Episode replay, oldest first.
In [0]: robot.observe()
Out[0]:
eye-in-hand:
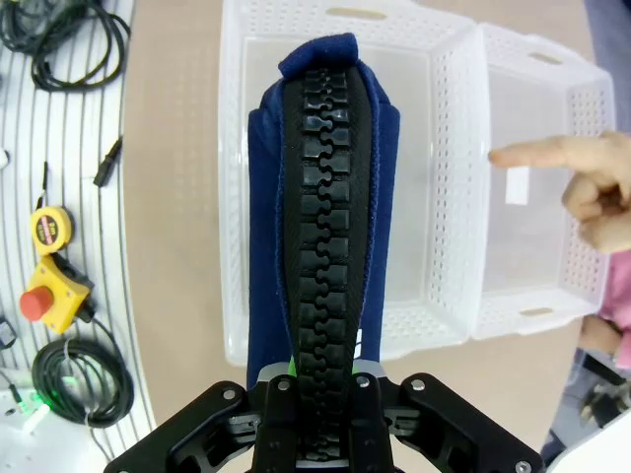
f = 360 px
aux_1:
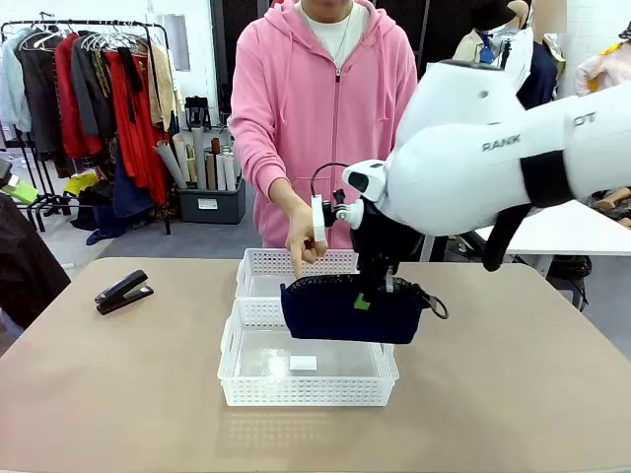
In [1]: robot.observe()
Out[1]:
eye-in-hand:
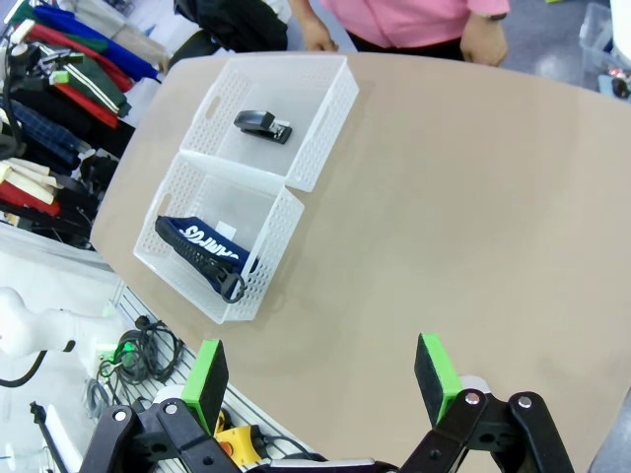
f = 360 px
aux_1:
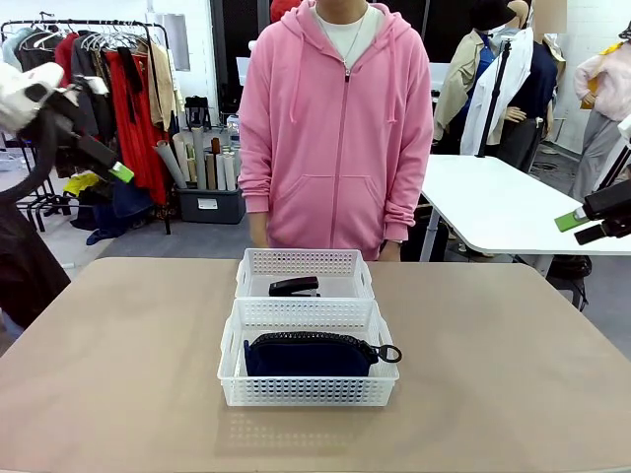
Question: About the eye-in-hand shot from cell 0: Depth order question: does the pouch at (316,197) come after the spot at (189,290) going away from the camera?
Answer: No

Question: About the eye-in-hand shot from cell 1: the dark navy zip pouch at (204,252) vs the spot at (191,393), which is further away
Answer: dark navy zip pouch at (204,252)

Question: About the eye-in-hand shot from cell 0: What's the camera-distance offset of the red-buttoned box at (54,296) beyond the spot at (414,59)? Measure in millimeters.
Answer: 49

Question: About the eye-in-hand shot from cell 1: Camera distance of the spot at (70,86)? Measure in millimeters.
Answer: 1378

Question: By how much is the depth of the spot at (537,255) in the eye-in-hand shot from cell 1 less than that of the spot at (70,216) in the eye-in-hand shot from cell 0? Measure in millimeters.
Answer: 54

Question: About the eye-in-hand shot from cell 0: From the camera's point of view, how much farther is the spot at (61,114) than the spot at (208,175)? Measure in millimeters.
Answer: 74

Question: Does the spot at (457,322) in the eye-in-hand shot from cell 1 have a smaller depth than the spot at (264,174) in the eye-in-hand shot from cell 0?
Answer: No

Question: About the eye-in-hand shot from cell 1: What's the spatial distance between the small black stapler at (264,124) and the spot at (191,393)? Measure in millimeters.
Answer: 535

